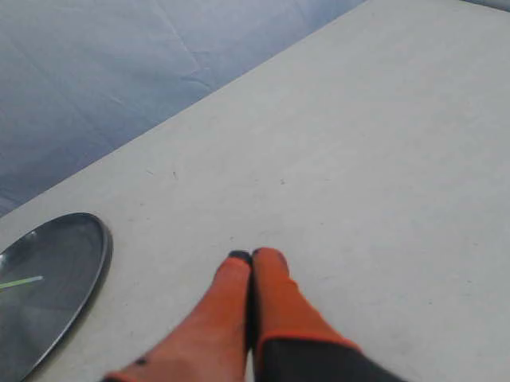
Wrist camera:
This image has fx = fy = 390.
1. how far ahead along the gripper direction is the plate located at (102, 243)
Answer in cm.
32.4 centimetres more.
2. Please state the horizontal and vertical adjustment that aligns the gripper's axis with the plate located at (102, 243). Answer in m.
The gripper should go 0.181 metres to the left and 0.173 metres down.
